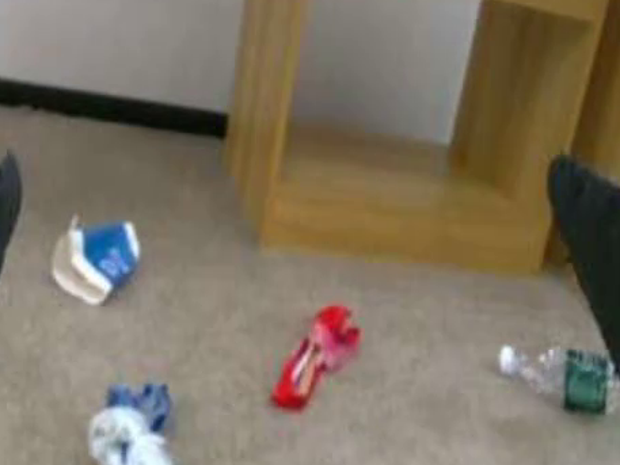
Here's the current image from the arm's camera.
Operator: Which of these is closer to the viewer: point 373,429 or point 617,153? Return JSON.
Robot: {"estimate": "point 373,429"}
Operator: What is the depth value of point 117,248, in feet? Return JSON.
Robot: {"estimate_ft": 3}
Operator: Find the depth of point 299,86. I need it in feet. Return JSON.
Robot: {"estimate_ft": 5}
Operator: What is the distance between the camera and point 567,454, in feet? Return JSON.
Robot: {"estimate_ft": 3}
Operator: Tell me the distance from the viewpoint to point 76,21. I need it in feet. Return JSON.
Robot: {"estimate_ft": 5}
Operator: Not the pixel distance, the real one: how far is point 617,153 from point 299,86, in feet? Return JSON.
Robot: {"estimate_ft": 2}
